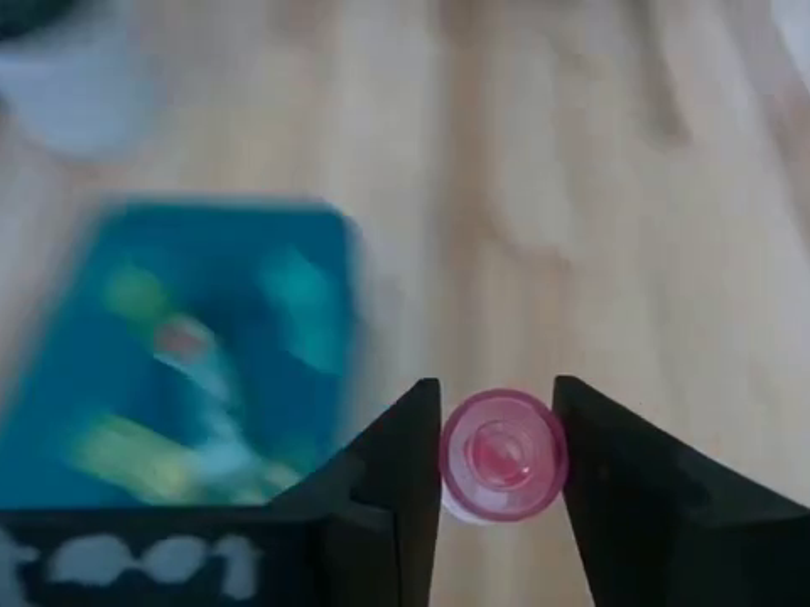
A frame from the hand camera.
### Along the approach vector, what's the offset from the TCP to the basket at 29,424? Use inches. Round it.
3in more.

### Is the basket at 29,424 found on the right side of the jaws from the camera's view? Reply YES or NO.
NO.

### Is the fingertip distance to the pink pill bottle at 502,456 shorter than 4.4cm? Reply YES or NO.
YES.

